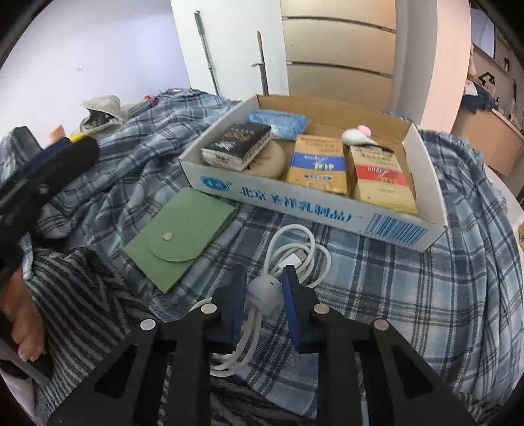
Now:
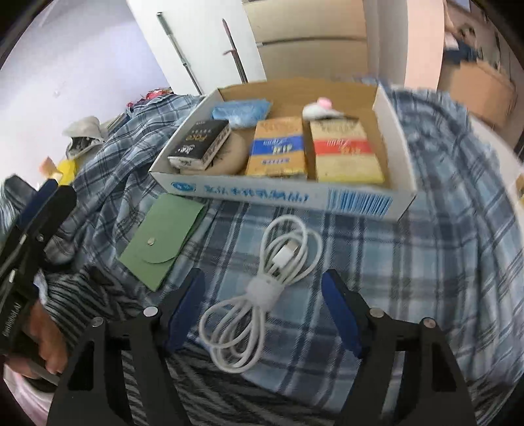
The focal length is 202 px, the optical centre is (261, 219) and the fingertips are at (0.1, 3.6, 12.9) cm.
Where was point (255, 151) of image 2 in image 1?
[296, 163]
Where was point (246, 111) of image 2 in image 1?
[285, 122]
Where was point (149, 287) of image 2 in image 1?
[158, 287]
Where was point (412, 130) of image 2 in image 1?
[437, 169]
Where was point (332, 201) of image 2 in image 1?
[373, 224]
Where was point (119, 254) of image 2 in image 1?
[124, 243]
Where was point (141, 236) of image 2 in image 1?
[155, 229]
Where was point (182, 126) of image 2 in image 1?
[219, 123]
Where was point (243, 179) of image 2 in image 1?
[289, 187]
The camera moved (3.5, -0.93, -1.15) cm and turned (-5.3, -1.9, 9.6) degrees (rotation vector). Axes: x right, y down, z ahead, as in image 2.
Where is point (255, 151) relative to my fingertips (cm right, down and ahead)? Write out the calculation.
Match in image 1: (296, 163)
Lens distortion: small
Corrected for the turn = (296, 163) rotated by (5.3, 1.9, -9.6) degrees = (292, 136)
Disparity in x = 292 - 255 = 37 px
Pixels from centre = 292 - 261 = 31 px
Depth = (focal length · move right - pixels from centre · move ahead) / disparity = (202 · 3.5 - 31 · (-1.15)) / 37 = (707 - (-35.65)) / 37 = 742.65 / 37 = 20.1 cm
Right of the camera ≈ -0.5 cm
Down from the camera ≈ -6.9 cm
From the fingertips = (right, down, depth) - fingertips = (-0.5, -6.9, 20.1) - (0.1, 3.6, 12.9) = (-0.6, -10.5, 7.2) cm
Is that point where the fingertips would close? no
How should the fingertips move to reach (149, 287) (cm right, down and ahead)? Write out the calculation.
Match in image 1: (158, 287)
Lens distortion: too large to triangulate
Depth by eye ≈ 15.5 cm
Right of the camera ≈ -10.1 cm
Down from the camera ≈ 6.2 cm
From the fingertips = (right, down, depth) - fingertips = (-10.1, 6.2, 15.5) - (0.1, 3.6, 12.9) = (-10.2, 2.6, 2.6) cm
Is that point where the fingertips would close? no
